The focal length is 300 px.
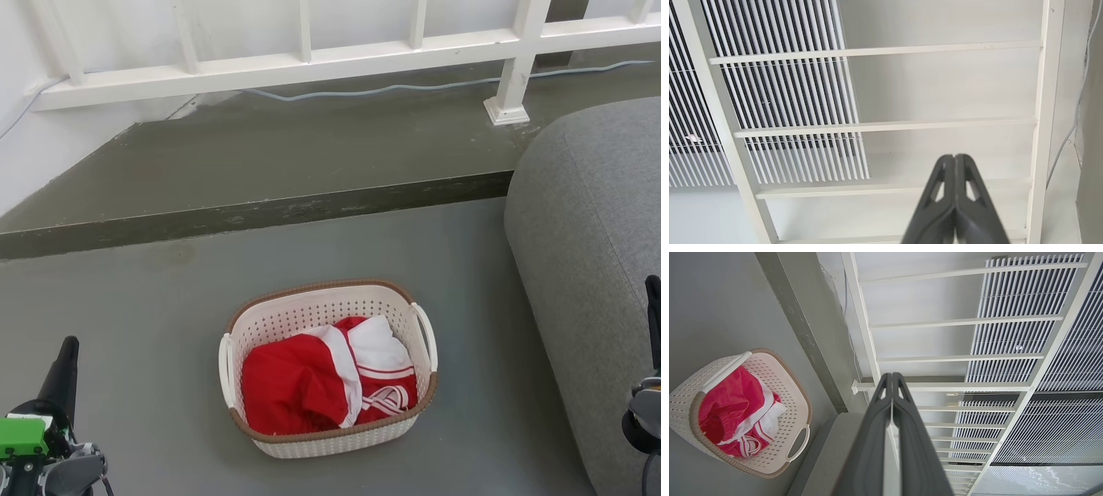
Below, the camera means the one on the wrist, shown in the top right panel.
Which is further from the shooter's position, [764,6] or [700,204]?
[700,204]

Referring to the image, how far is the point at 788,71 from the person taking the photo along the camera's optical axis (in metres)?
0.830

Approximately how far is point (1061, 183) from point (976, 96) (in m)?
0.425

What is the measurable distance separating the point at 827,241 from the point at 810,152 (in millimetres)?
306

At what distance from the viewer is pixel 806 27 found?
80.2 centimetres

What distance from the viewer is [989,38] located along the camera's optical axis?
0.897m

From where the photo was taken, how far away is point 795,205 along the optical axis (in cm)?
108.7

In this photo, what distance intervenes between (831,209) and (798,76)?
0.473 metres

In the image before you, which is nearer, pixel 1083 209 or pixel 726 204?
pixel 1083 209

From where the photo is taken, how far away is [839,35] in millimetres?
792

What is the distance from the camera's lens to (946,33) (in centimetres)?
91.9

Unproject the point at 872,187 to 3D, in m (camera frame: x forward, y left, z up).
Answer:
(0.865, 0.034, -0.187)

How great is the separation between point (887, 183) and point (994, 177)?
0.391 metres

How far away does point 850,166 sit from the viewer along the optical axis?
0.955 meters

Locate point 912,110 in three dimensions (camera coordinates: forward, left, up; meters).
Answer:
(1.028, -0.096, 0.042)

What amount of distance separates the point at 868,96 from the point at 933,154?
0.303 m

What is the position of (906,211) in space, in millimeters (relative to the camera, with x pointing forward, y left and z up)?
(997, -70, -301)

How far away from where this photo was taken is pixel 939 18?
2.978ft

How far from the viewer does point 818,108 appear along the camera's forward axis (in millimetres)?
862

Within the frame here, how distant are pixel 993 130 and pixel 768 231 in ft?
2.609
